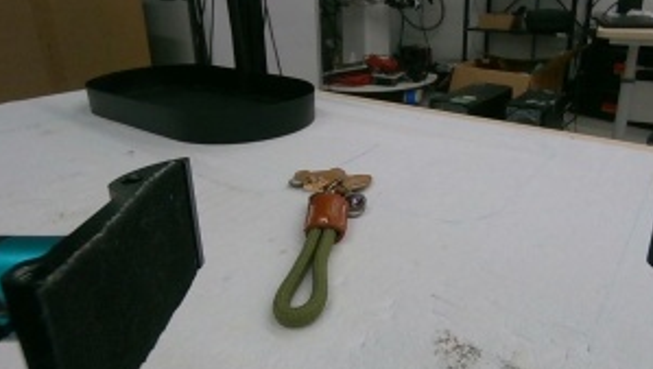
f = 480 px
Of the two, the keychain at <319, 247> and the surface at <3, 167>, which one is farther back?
surface at <3, 167>
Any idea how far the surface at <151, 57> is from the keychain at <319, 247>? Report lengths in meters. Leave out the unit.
2.205
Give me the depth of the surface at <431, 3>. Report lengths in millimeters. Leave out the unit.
3068
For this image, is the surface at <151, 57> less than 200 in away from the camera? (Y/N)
Y.
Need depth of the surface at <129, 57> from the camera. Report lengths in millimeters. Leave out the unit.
1876
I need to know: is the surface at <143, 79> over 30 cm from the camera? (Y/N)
Y.
